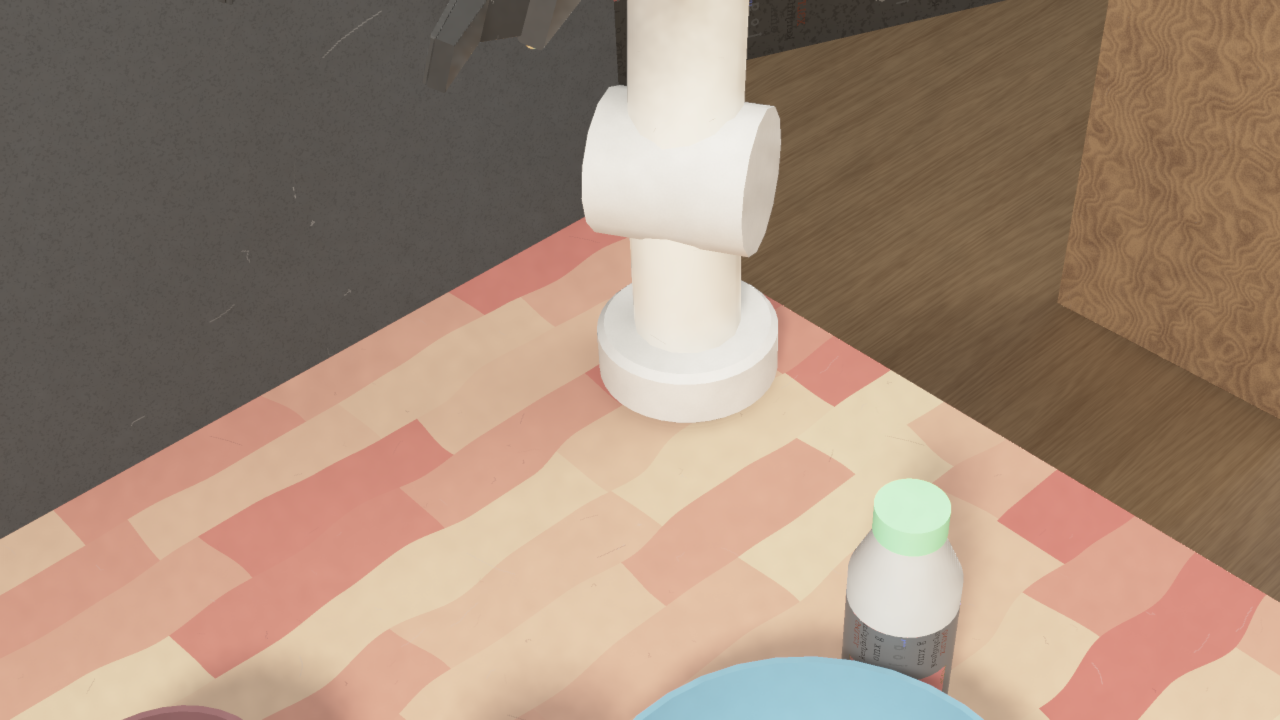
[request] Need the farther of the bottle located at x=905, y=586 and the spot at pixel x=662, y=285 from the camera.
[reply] spot at pixel x=662, y=285
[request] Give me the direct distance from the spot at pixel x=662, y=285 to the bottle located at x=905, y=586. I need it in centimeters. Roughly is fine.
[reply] 25
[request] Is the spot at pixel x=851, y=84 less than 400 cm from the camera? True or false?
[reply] True.
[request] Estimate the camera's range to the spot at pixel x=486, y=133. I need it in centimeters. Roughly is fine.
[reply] 90
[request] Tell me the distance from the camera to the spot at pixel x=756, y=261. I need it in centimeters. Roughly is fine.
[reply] 252
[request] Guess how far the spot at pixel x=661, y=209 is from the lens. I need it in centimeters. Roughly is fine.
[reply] 76
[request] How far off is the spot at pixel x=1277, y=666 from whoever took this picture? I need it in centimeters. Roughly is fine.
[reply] 70
